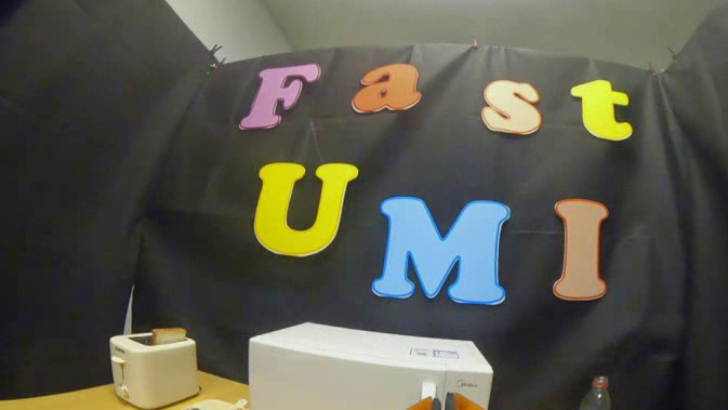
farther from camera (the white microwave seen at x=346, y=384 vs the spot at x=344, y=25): the spot at x=344, y=25
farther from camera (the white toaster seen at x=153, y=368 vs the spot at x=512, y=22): the spot at x=512, y=22
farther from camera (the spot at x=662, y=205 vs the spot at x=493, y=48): the spot at x=493, y=48
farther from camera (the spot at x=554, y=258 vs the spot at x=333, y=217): the spot at x=333, y=217
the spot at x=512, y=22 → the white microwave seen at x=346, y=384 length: 245 cm
